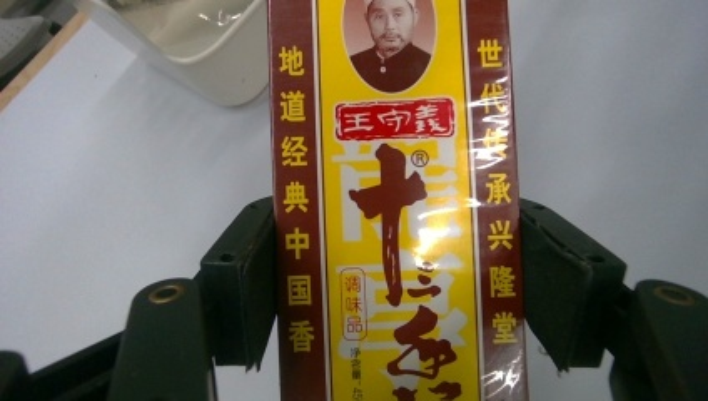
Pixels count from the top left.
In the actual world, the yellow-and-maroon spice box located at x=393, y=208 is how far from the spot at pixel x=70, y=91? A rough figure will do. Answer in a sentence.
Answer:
I'd say 32 centimeters.
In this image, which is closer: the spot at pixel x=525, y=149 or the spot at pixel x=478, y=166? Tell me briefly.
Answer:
Closer: the spot at pixel x=478, y=166
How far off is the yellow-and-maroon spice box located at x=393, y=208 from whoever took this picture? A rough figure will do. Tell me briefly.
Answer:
8 centimeters.
